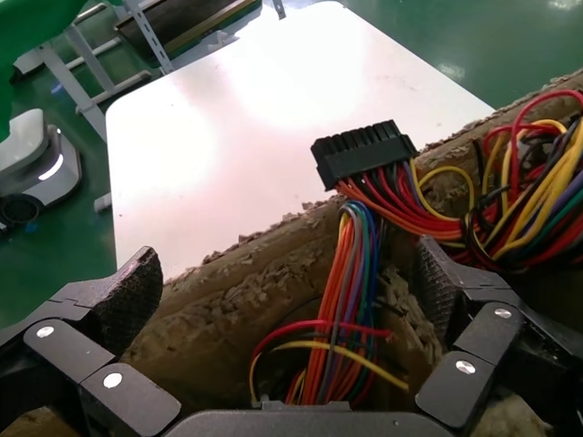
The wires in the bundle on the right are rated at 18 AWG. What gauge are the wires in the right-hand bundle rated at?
They are rated at 18 AWG.
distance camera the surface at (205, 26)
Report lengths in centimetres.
I'd say 151.3 centimetres.
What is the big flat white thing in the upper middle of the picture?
It looks like a white tabletop.
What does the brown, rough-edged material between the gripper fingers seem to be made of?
Worn cardboard
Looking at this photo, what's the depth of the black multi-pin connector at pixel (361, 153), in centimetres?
Estimated at 16.7 centimetres.
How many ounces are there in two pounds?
32 ounces
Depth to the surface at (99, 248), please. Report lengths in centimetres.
About 153.0 centimetres from the camera.
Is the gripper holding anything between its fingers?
No, nothing is gripped
